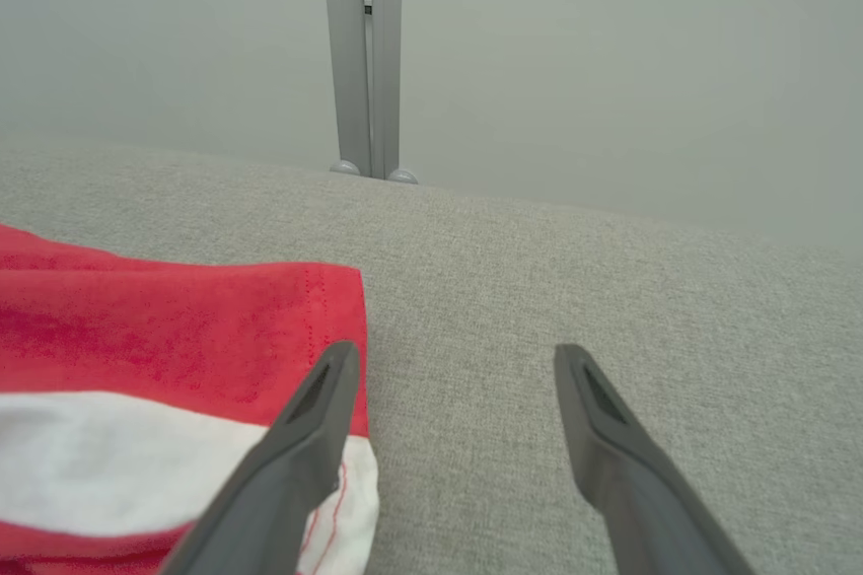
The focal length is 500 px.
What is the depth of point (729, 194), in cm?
55.9
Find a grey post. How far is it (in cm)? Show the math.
Position in the image: (356, 66)
Edges: (332, 69), (400, 66)
Apparent size = √((400 − 332)² + (69 − 66)²) = 68 px
Physical size ≈ 7.7 cm
Depth = focal length × physical size ÷ apparent size = 500 × 7.7 ÷ 68 = 56.6 cm
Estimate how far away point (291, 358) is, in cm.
15.1
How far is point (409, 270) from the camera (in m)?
0.231
